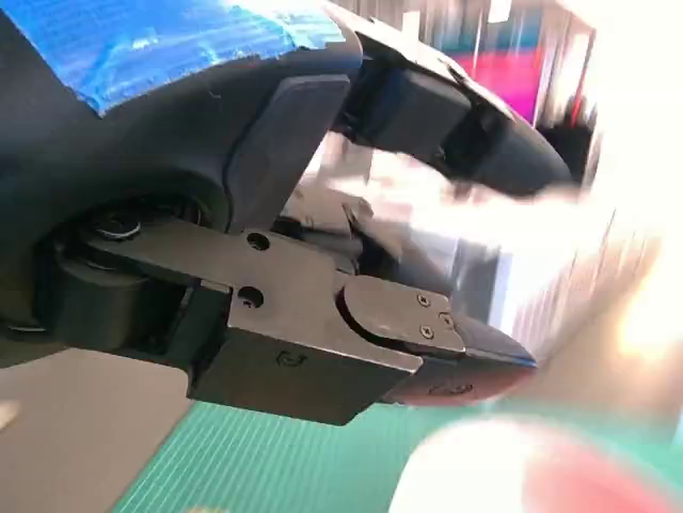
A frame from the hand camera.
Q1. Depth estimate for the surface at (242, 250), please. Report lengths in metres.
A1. Roughly 0.071 metres.

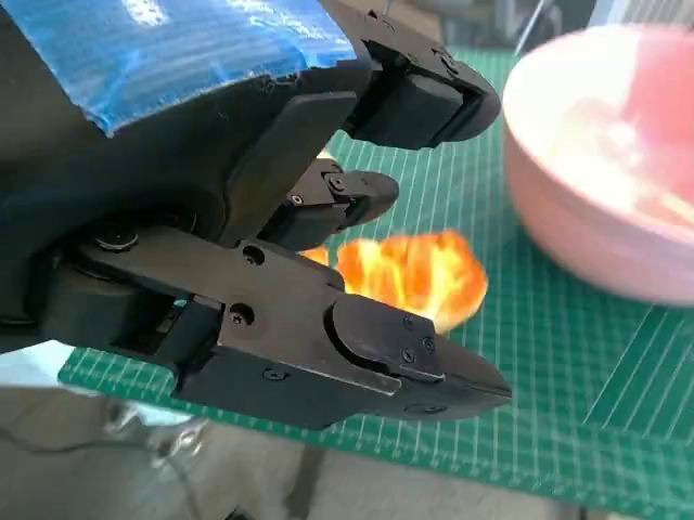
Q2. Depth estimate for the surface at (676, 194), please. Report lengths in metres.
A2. Roughly 0.283 metres.

